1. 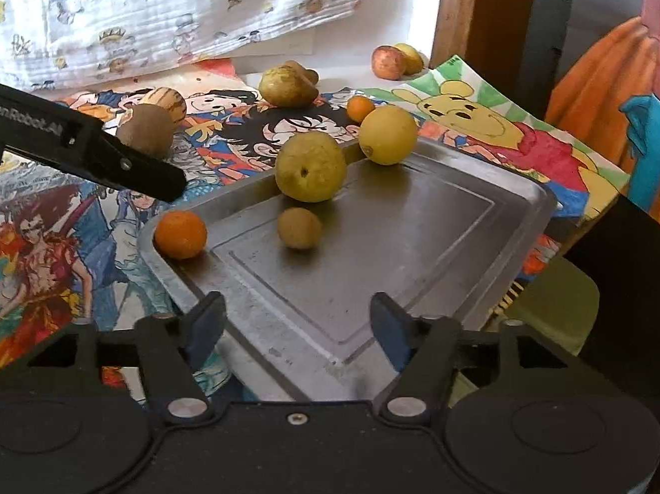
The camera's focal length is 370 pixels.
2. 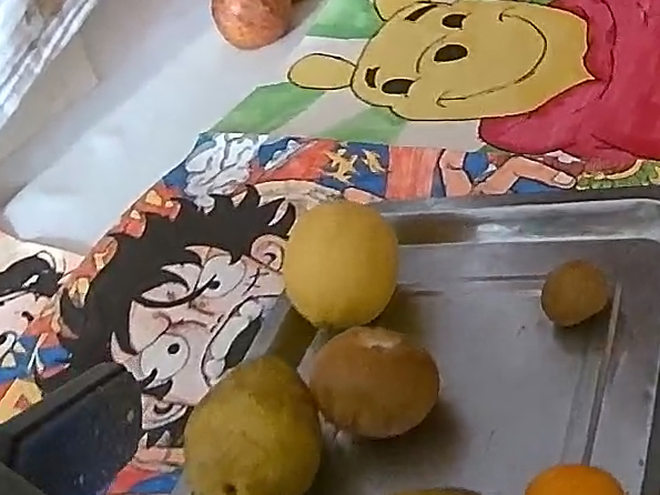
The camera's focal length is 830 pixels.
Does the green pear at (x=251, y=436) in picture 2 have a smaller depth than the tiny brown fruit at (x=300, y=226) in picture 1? No.
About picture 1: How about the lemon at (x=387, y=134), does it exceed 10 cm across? No.
